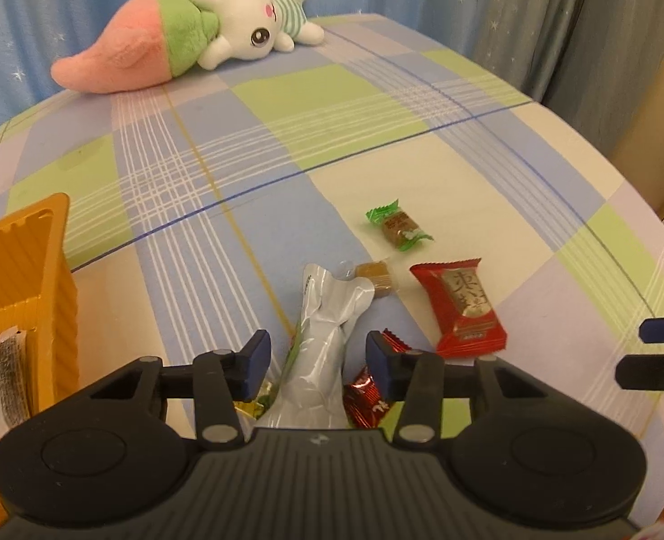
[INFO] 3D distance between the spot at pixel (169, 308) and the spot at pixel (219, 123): 199 millimetres
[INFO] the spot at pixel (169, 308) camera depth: 197 millimetres
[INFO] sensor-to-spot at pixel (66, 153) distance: 275 millimetres
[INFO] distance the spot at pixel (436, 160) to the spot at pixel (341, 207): 111 millimetres
